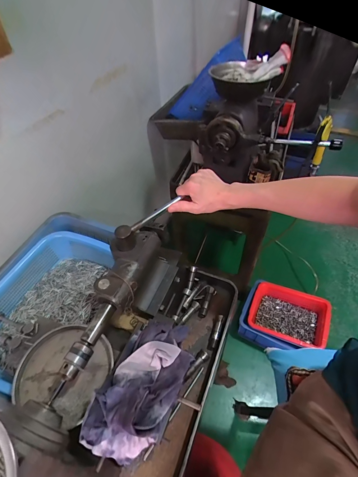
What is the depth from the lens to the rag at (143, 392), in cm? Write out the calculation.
Edges: (166, 321), (109, 458)
Actual span across the view: about 20.0 cm
Span in pixels = sqrt((166 - 109)^2 + (458 - 321)^2) = 148 px
Focal length: about 260 px
Distance = focal length * actual span / span in pixels = 260 * 20.0 / 148 = 35.1 cm
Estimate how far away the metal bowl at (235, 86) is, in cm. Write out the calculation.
Edges: (211, 80), (269, 80)
Actual span across the view: about 17.0 cm
Span in pixels = 269 - 211 = 58 px
Distance = focal length * actual span / span in pixels = 260 * 17.0 / 58 = 76.2 cm
